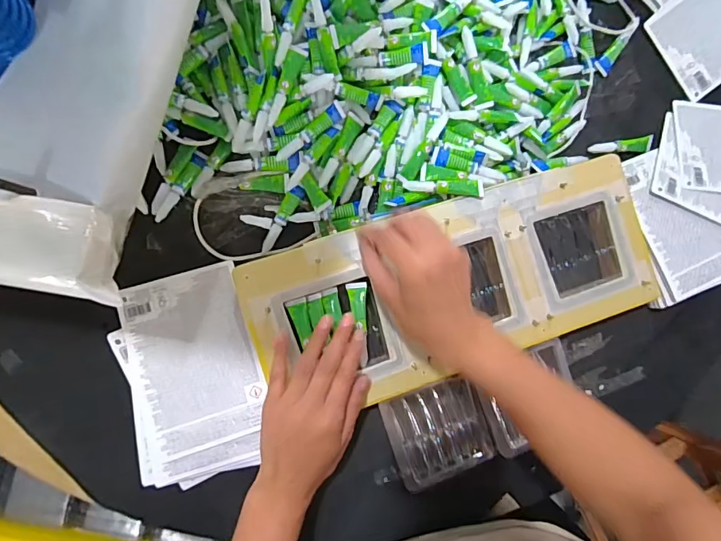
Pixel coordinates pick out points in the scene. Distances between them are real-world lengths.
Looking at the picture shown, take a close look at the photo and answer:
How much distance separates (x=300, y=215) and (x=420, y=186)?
0.419ft

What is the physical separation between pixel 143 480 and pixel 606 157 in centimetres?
57.6

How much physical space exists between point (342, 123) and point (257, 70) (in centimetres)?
9.6

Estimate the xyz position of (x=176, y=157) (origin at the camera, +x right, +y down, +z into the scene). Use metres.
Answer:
(-0.181, -0.112, 0.462)

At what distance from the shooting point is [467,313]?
0.376m

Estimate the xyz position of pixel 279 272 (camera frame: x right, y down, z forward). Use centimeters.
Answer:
(-7.7, 0.2, 43.9)

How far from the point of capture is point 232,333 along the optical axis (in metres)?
0.456

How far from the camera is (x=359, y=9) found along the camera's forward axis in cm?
44.9

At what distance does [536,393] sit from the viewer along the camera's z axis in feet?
1.173

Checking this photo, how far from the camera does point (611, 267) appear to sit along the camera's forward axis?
0.483m

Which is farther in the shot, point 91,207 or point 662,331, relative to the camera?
point 662,331

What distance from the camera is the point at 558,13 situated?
500 mm

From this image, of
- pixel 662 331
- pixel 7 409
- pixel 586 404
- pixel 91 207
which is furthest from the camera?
pixel 662 331

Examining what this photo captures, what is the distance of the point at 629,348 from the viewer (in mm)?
516

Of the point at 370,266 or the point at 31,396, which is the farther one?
the point at 31,396

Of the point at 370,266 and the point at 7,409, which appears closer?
the point at 370,266

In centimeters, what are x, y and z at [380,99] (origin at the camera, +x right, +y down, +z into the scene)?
(2.1, -17.2, 45.8)

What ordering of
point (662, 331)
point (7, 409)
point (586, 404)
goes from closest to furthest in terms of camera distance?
point (586, 404), point (7, 409), point (662, 331)

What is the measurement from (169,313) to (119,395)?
0.299 ft

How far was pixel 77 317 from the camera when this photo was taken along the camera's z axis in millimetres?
448

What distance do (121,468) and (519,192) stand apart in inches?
18.93

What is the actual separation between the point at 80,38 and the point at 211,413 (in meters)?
0.321

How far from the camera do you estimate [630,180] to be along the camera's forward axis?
0.508 metres
